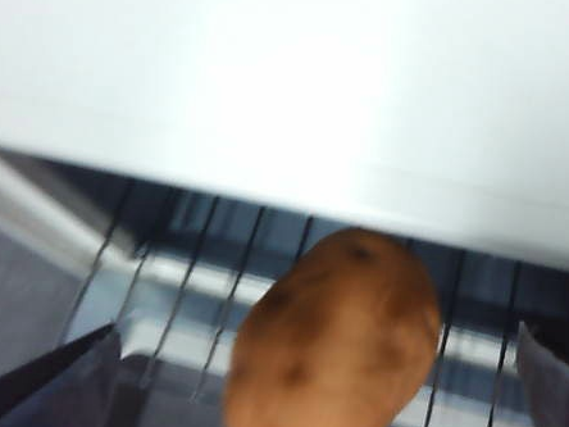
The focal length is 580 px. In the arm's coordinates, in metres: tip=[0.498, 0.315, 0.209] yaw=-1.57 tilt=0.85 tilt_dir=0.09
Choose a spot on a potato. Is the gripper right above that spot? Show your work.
Potato: pixel (335, 349)
Going straight down, the gripper lands at: (342, 381)
Offset right in the picture: about -0.002 m
Offset up in the picture: about 0.009 m
Picture right, in the arm's axes = (cos(yaw), sin(yaw)) = (cos(-1.57), sin(-1.57)) = (0.001, -1.000)
Picture up, in the arm's axes = (-sin(yaw), cos(yaw)) = (1.000, 0.001)
Move = offset right * picture right + offset up * picture up = -0.002 * (0.001, -1.000) + 0.009 * (1.000, 0.001) = (0.009, 0.002) m
New position = tip + move = (0.498, 0.315) + (0.009, 0.002) = (0.507, 0.317) m
Length of the move = sqrt(0.009^2 + 0.002^2) = 0.009 m
Lined up (within 0.02 m)? 0.009 < 0.02, so yes
